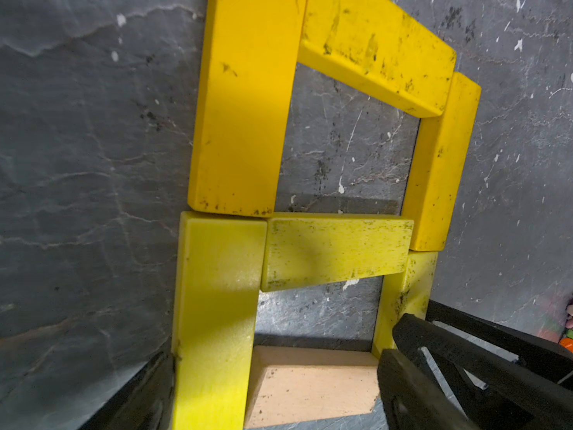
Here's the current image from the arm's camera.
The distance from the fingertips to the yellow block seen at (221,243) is 5 cm.
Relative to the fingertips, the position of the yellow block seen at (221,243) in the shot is higher.
